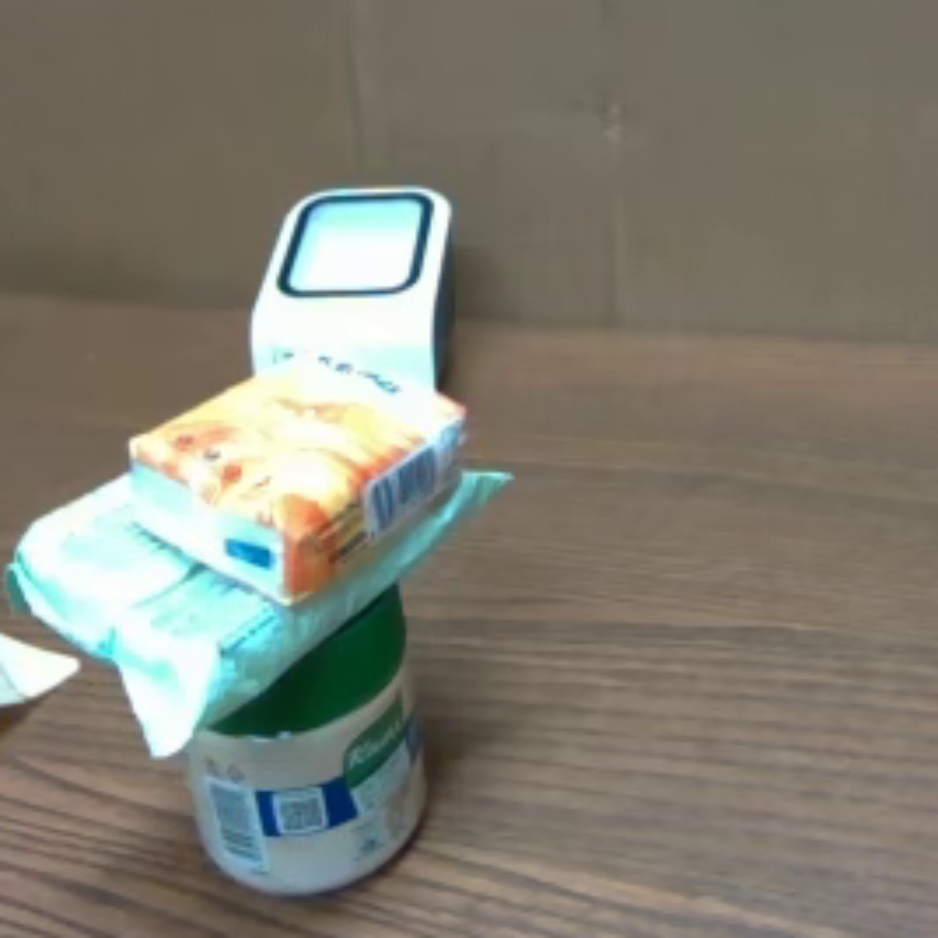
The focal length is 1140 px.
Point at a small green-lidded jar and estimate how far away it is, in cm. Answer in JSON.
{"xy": [302, 761], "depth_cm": 28.9}
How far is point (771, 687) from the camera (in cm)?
37.4
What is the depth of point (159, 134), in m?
0.710
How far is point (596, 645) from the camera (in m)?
0.400
